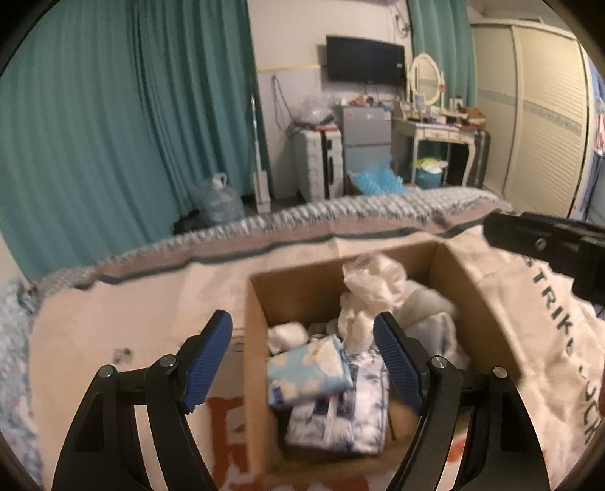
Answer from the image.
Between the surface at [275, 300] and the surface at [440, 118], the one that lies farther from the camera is the surface at [440, 118].
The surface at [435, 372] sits 0.2 feet from the camera.
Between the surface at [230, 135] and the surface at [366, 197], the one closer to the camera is the surface at [366, 197].
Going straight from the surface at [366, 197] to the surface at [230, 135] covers 5.5 feet.
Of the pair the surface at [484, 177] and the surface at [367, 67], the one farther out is the surface at [484, 177].
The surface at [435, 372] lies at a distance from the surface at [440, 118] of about 7.2 feet.
